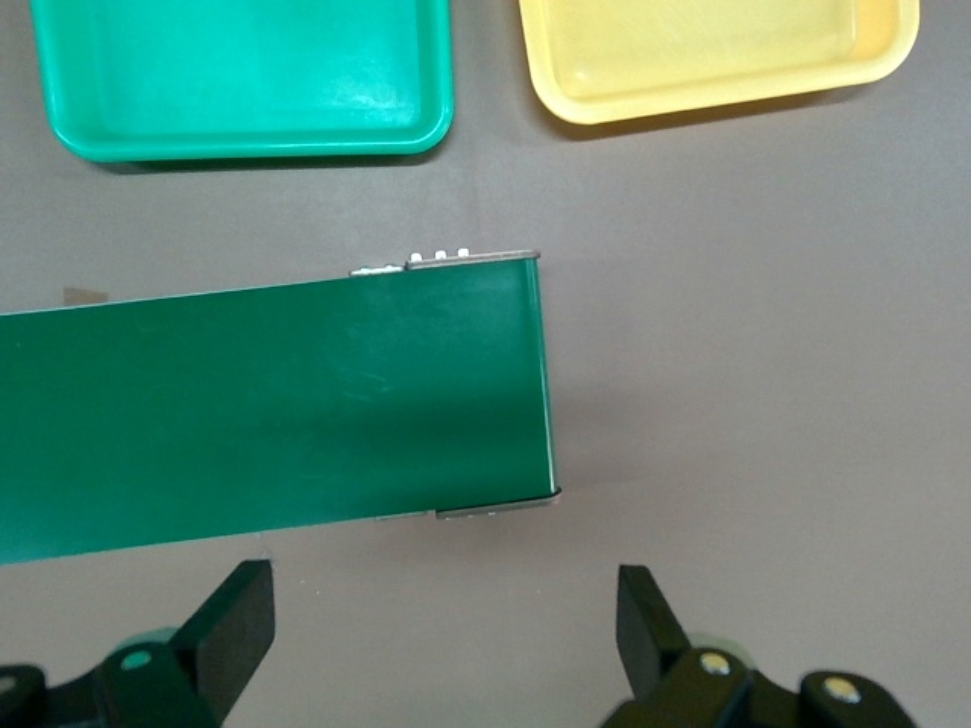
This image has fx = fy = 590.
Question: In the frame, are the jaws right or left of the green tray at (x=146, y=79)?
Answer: right

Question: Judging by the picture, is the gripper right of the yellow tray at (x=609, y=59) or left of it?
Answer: left

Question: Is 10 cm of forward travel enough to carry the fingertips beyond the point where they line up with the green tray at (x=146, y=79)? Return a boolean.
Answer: false

